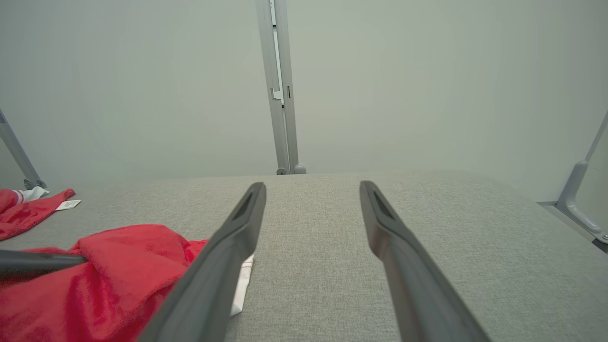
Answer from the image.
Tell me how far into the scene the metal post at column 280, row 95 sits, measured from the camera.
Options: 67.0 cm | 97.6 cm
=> 67.0 cm
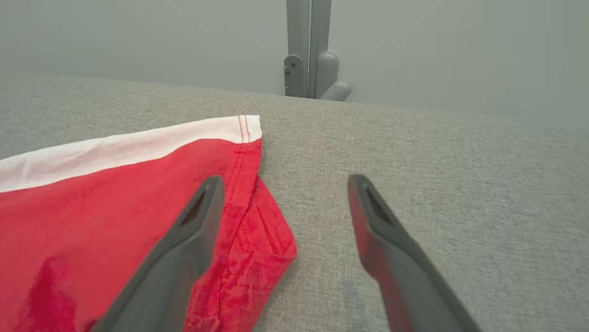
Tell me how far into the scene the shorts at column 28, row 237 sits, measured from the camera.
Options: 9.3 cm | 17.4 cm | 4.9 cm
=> 17.4 cm
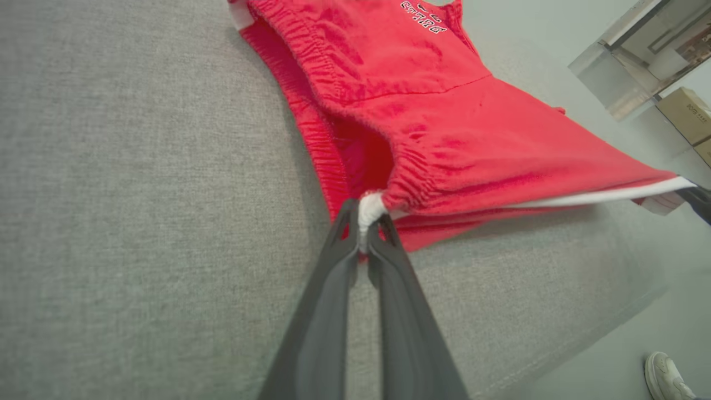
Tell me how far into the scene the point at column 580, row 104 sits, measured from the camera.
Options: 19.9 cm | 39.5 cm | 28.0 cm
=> 39.5 cm
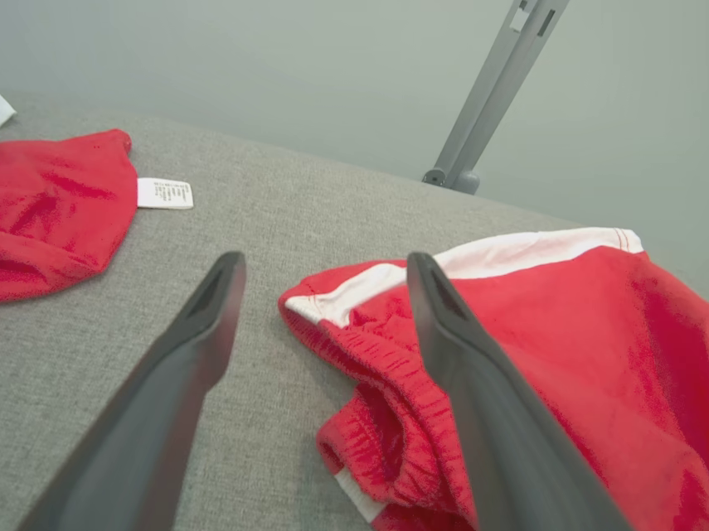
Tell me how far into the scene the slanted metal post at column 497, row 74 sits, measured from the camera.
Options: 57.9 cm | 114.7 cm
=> 57.9 cm
